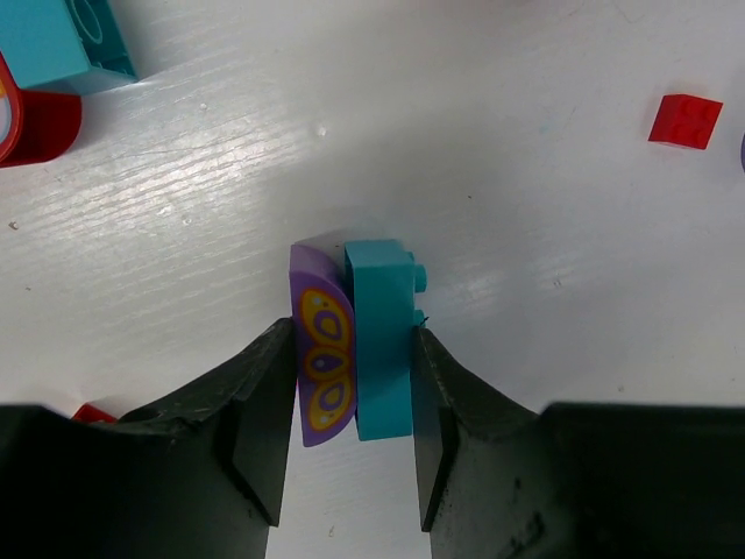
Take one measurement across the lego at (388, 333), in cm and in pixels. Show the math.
Real size ≈ 6.5 cm
Opposite edges: (384, 240), (393, 435)
Apparent size = √((393 - 384)² + (435 - 240)²) = 195 px
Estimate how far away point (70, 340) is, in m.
0.169
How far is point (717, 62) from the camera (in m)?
0.159
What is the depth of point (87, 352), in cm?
17.1
